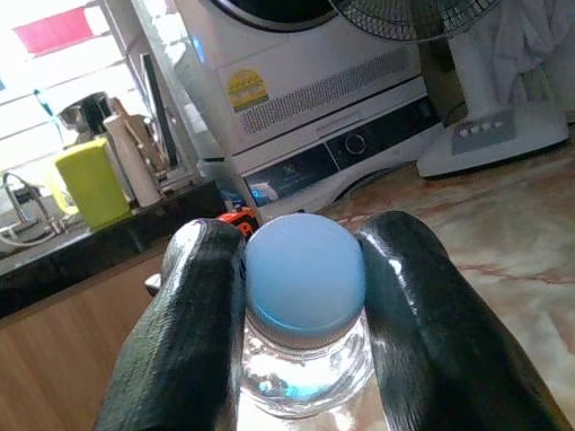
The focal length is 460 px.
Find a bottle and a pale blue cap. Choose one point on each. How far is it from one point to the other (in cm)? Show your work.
Bottle: pixel (317, 381), depth ~ 10.5 cm
Pale blue cap: pixel (304, 261), depth ~ 9.3 cm
Difference across the image ~ 2.9 cm
Depth difference = 10.5 - 9.3 = 1.2 cm
Straight-line distance = sqrt(difference across the image**2 + depth difference**2) = sqrt(2.9**2 + 1.2**2) = 3.1 cm
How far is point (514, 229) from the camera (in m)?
0.481
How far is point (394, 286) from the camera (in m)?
0.078
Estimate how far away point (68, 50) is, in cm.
137.8
